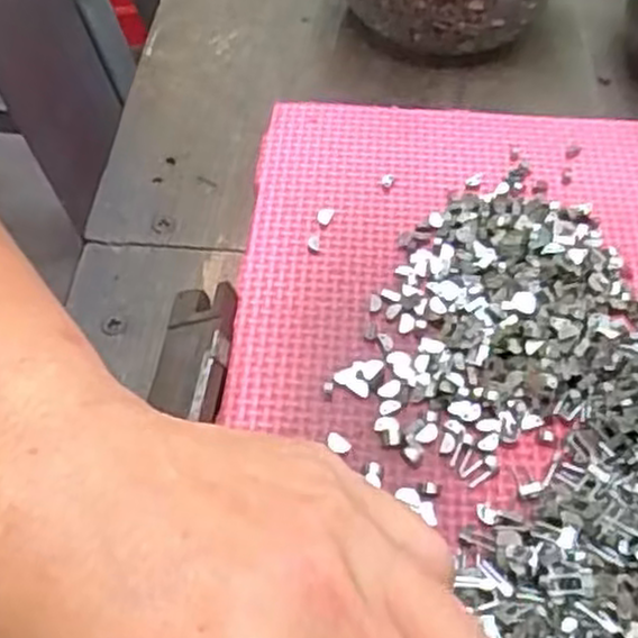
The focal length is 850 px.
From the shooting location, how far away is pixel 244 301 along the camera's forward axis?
10.93 inches

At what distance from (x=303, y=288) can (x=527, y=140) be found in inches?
4.20

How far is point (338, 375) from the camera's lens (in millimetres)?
256

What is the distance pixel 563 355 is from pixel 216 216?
0.136 meters

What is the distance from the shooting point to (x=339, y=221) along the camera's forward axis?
291 millimetres

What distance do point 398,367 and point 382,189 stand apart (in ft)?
0.240

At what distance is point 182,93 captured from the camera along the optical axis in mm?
358

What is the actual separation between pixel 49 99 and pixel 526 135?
46.9 cm

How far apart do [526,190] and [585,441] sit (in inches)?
3.80

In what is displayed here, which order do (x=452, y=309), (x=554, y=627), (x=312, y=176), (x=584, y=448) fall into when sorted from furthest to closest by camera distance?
(x=312, y=176), (x=452, y=309), (x=584, y=448), (x=554, y=627)

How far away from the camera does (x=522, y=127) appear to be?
1.049 ft

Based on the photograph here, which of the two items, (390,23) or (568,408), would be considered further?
(390,23)

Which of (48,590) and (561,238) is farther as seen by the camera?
(561,238)

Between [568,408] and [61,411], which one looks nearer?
[61,411]

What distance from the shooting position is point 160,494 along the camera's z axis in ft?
0.540

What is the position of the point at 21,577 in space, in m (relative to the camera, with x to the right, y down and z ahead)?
(-0.052, 0.045, 0.154)

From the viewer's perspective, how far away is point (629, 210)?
0.292 m

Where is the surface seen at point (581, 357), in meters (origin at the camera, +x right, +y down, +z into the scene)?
(0.078, 0.011, 0.253)

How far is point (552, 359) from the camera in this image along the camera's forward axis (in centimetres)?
25.3

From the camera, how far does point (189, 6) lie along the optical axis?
385mm

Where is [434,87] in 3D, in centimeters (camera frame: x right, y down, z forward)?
(4.9, -10.0, 35.7)

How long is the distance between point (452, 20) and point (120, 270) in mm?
164

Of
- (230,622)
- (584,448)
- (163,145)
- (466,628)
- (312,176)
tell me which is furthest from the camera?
(163,145)
